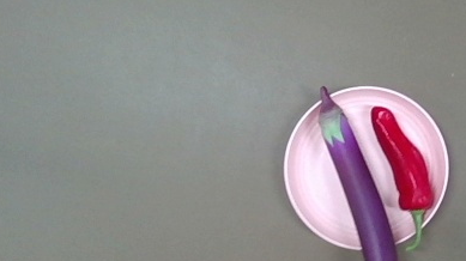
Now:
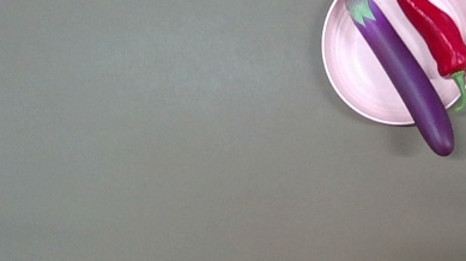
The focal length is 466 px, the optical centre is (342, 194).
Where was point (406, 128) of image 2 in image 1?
[354, 252]
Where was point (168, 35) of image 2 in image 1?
[135, 101]
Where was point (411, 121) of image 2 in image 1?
[359, 248]
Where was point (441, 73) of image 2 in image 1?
[401, 205]
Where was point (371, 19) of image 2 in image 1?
[340, 141]
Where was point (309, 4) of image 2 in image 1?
[285, 104]
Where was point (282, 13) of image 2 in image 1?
[255, 107]
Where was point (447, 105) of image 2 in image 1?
[398, 241]
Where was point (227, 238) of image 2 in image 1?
out of view
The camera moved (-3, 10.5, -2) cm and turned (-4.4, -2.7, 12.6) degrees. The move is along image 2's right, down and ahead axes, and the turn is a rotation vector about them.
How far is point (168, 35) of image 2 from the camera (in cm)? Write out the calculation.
Same point in image 1: (135, 101)
Lens distortion: small
Without the rotation = (135, 101) rotated by (4.4, 2.7, -12.6) degrees = (139, 111)
Shift in y = 111 - 35 = 76 px
Pixels from centre = 111 - 194 = -83 px
Depth = (focal length * move down - pixels from centre * move ahead) / shift = (466 * 10.5 - (-83) * (-2)) / 76 = (4893 - 166) / 76 = 4727 / 76 = 62.2 cm
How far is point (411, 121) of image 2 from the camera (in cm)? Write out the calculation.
Same point in image 1: (359, 248)
Lens distortion: small
Without the rotation = (359, 248) rotated by (4.4, 2.7, -12.6) degrees = (388, 205)
Shift in y = 205 - 121 = 84 px
Pixels from centre = 205 - 194 = 11 px
Depth = (focal length * move down - pixels from centre * move ahead) / shift = (466 * 10.5 - 11 * (-2)) / 84 = (4893 - (-22)) / 84 = 4915 / 84 = 58.5 cm
